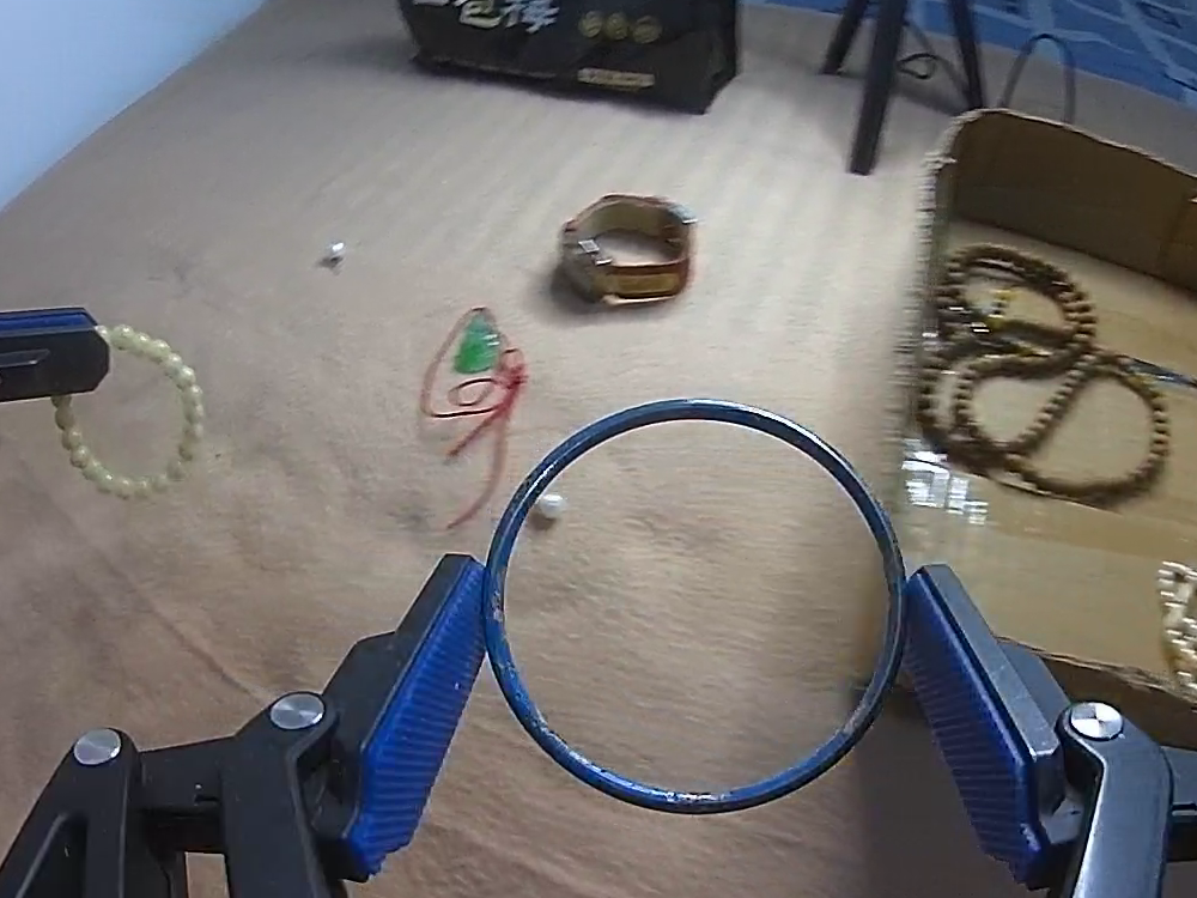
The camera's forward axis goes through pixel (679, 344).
How is the green pendant positioned relative to the camera? Give its x, y, z in inches, where the axes are x forward, y right, z up. (11.4, -3.4, 0.5)
Camera-frame coordinates of the brown watch (x forward, y right, z up), in inches? (12.0, -1.6, 1.7)
